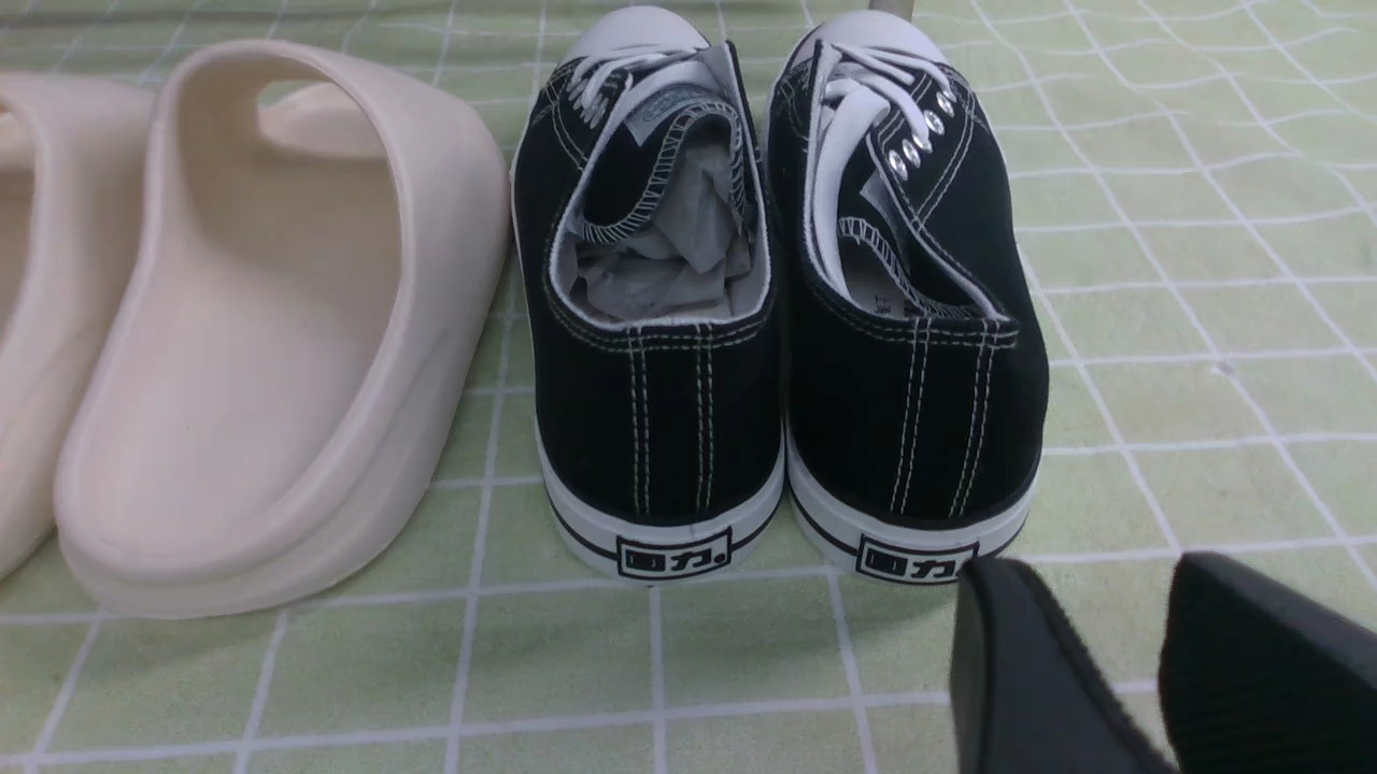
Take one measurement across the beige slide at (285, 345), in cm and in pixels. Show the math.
True span ≈ 16.0 cm
Opposite edges: (213, 614), (362, 61)
Apparent span = √((362 - 213)² + (614 - 61)²) = 573 px
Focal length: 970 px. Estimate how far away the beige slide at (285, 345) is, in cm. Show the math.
Depth = focal length × true span / apparent span = 970 × 16.0 / 573 = 27.1 cm
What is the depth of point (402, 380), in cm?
26.2
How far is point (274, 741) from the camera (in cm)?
23.5
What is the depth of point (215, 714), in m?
0.241
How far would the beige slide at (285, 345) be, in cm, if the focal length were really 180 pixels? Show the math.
Depth = focal length × true span / apparent span = 180 × 16.0 / 573 = 5.0 cm
